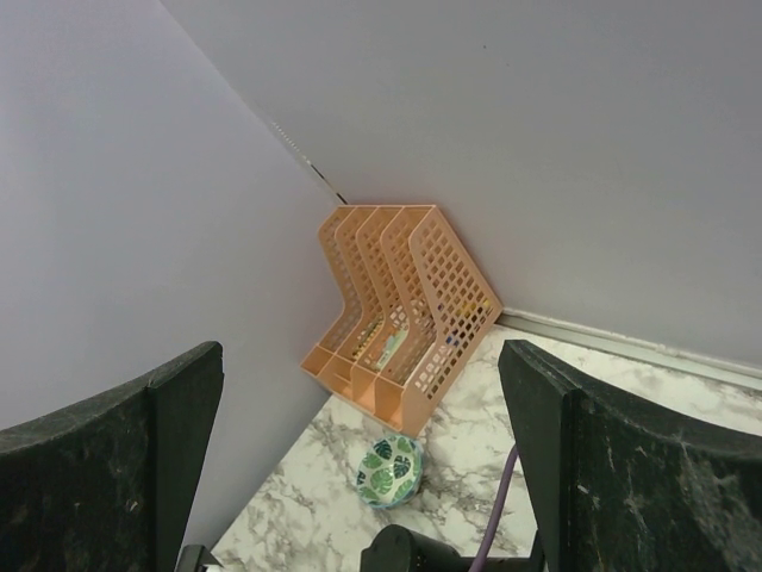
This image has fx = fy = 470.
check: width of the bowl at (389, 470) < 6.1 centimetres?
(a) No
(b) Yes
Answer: a
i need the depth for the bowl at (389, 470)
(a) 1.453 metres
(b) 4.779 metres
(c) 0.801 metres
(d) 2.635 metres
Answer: c
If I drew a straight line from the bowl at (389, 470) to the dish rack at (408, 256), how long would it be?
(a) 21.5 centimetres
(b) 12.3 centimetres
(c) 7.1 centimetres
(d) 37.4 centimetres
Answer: d
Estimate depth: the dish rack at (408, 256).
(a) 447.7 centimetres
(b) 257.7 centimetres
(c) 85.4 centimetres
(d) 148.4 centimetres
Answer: c
